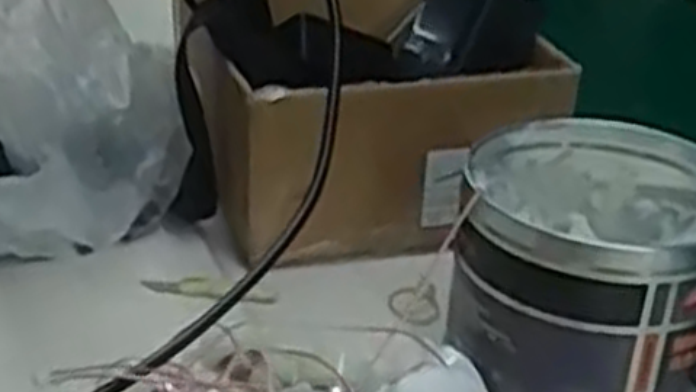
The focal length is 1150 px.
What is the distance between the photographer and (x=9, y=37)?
0.562m

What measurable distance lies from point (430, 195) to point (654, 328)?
17.5 cm

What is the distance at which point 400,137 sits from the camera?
1.993 feet

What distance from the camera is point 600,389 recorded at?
49.9 centimetres

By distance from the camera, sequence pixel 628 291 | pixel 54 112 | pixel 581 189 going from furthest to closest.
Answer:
pixel 581 189 → pixel 54 112 → pixel 628 291

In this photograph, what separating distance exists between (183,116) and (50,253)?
4.45 inches

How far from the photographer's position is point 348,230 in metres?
0.635

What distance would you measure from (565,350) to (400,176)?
0.523 ft

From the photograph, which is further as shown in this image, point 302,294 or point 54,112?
point 302,294

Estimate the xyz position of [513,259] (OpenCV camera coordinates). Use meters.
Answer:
(0.072, 0.028, 0.503)

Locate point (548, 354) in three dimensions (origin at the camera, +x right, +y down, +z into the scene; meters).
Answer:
(0.088, 0.070, 0.504)

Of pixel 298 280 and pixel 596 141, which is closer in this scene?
pixel 596 141

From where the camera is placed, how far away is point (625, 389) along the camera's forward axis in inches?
19.57

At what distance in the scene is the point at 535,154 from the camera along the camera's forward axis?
581mm

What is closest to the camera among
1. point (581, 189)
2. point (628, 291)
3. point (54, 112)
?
point (628, 291)

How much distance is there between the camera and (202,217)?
669 millimetres

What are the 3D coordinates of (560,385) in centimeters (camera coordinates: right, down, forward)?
(9.3, 8.4, 50.5)

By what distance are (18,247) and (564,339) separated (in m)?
0.283

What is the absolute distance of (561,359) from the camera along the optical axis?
0.502 metres

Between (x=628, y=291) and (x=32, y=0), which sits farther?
(x=32, y=0)

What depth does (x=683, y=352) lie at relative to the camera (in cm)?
49.7

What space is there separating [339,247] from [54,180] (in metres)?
0.161

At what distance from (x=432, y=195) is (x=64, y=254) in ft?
0.656
